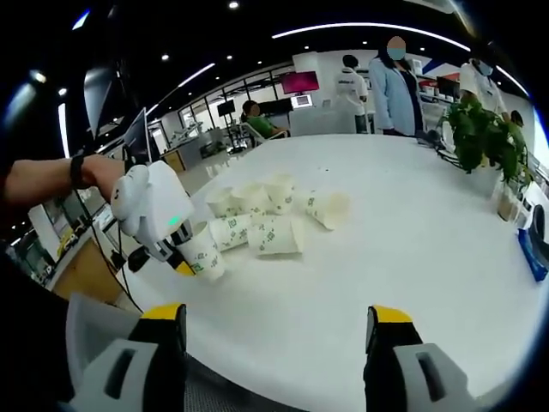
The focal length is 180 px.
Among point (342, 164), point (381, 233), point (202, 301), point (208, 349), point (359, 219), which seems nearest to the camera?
point (208, 349)

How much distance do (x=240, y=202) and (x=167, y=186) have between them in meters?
0.221

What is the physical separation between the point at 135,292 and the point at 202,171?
3.902 meters

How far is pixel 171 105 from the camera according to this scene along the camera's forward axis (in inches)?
169.34

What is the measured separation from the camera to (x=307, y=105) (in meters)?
2.559

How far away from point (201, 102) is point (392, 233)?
6128mm

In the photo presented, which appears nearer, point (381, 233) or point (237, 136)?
point (381, 233)

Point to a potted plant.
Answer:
[485, 138]

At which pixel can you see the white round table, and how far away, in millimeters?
(412,249), 254 millimeters

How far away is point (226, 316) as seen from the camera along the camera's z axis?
9.60 inches

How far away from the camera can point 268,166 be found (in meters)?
0.731

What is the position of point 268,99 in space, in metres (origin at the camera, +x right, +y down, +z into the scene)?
(-0.241, -3.406, 4.342)

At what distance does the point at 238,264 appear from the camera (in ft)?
1.081

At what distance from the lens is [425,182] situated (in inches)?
15.98

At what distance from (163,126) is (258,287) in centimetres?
629.5

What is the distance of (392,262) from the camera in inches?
9.84

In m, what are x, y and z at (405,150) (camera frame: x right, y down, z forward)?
(0.594, -0.311, 0.632)

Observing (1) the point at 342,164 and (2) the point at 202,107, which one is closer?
(1) the point at 342,164

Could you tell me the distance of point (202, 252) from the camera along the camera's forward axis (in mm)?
251
